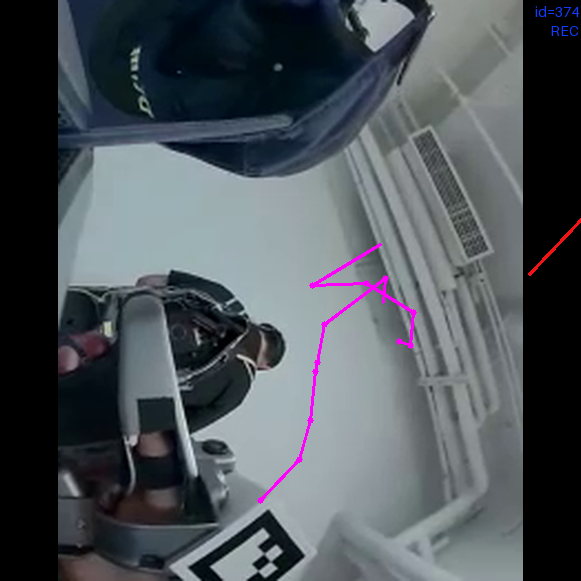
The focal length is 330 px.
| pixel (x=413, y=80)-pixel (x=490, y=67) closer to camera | pixel (x=490, y=67) |
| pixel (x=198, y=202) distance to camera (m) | 2.13 |
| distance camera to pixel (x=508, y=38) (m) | 1.65 |
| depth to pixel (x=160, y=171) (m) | 2.05 |
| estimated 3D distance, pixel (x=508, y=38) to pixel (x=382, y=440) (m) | 2.84 |
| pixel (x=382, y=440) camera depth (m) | 2.40 |
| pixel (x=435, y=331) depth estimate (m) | 2.21 |
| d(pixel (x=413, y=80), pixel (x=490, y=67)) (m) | 0.57 |
